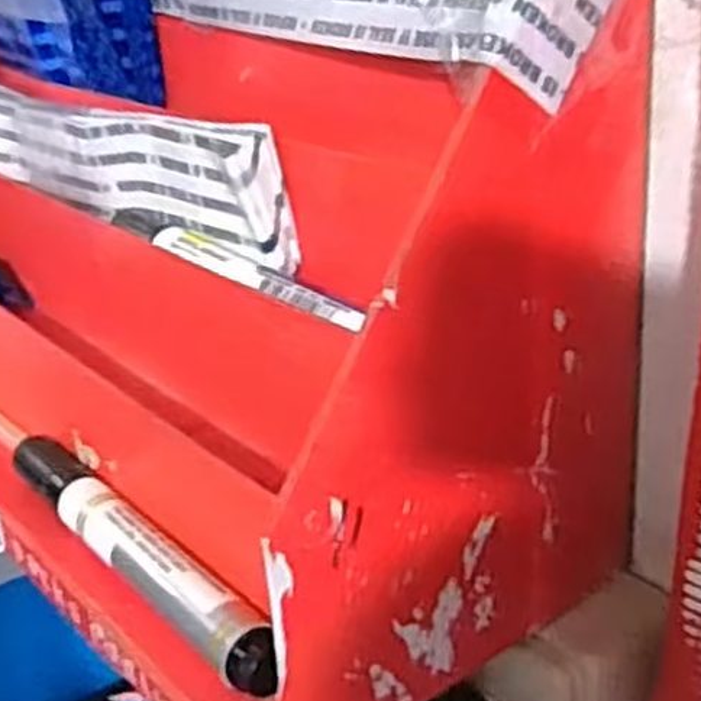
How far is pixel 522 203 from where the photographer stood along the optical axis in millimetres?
246

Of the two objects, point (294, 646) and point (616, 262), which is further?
point (616, 262)

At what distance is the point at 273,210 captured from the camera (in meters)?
0.294

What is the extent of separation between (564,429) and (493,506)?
0.030 metres

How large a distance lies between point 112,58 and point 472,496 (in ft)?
0.702

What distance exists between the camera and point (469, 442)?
25.9 cm

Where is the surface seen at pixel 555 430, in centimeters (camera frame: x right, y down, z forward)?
(5.4, 2.1, 28.0)

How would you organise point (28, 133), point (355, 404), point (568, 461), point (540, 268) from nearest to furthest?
point (355, 404), point (540, 268), point (568, 461), point (28, 133)

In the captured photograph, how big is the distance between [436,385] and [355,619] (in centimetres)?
5.7

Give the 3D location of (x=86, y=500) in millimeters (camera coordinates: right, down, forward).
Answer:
(-76, 43, 315)

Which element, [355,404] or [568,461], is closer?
[355,404]

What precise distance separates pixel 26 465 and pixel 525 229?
186mm

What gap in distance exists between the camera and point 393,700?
10.58 inches

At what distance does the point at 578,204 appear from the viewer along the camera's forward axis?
10.18 inches

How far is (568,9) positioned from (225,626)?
164mm

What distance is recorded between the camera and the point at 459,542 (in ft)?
0.877

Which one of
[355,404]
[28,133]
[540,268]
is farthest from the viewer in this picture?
[28,133]

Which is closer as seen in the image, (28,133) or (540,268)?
(540,268)

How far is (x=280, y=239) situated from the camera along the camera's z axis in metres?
0.298

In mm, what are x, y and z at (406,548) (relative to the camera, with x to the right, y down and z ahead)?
(14, 47, 256)

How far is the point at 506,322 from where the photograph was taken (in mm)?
256

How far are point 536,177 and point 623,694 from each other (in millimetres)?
151

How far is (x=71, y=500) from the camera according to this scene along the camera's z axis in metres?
0.319
